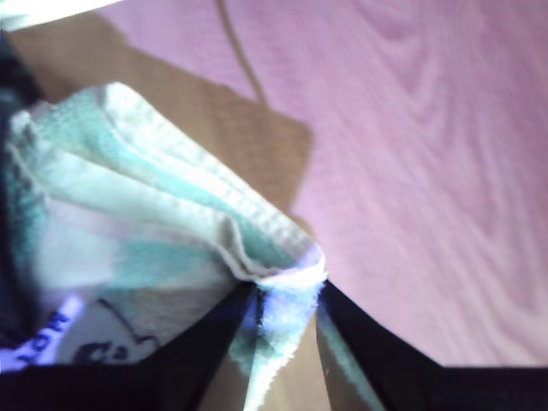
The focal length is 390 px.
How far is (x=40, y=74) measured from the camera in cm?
15.3

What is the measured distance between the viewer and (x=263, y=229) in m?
0.13

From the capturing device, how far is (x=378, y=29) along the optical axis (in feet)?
0.61

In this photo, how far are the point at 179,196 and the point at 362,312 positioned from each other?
7.2cm

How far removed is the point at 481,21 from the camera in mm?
198

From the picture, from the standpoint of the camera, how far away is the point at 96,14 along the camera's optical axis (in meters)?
0.17

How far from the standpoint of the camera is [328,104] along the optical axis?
170 mm

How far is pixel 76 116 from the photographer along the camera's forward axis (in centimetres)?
12.8

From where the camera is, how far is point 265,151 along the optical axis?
15.9cm

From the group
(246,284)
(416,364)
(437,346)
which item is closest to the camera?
(416,364)

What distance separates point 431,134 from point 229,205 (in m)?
0.10

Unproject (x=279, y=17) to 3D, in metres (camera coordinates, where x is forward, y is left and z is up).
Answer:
(0.180, 0.000, 0.088)

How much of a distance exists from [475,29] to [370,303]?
0.15 metres

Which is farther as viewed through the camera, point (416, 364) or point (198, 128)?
point (198, 128)

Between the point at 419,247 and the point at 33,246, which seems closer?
the point at 33,246

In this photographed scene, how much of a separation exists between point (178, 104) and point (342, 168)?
0.07 metres

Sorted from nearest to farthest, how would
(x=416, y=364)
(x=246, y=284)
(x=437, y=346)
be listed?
(x=416, y=364), (x=246, y=284), (x=437, y=346)

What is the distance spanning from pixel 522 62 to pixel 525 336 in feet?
0.43

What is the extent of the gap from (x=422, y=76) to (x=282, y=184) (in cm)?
8.8

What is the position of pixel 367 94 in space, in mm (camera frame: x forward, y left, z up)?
(175, -40, 51)

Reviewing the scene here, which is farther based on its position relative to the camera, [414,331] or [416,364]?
[414,331]

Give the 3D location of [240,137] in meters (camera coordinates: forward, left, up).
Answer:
(0.159, 0.016, 0.029)

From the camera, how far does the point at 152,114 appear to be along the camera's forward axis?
139 mm
